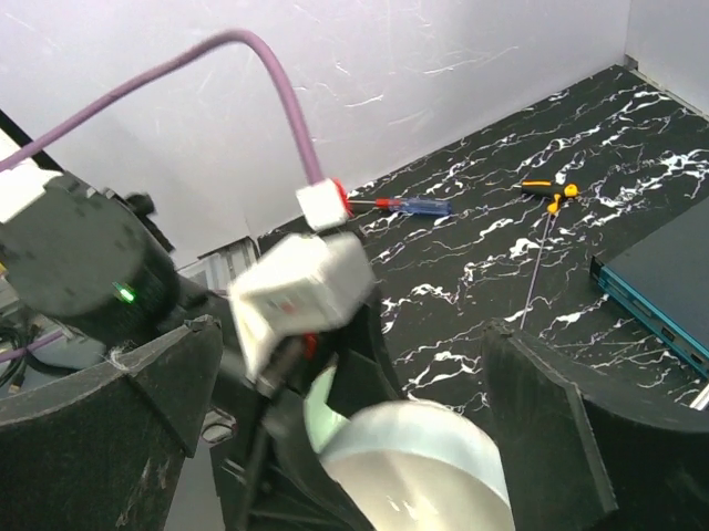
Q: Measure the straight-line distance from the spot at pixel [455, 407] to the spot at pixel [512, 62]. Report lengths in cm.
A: 55 centimeters or so.
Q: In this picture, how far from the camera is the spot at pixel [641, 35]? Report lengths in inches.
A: 30 inches.
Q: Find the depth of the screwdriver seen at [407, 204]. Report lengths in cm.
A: It's roughly 76 centimeters from the lens.
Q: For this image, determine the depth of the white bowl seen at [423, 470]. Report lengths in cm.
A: Around 22 centimeters.
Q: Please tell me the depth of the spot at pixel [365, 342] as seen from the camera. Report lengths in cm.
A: About 28 centimeters.
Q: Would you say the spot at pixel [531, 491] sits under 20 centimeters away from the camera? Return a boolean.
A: True
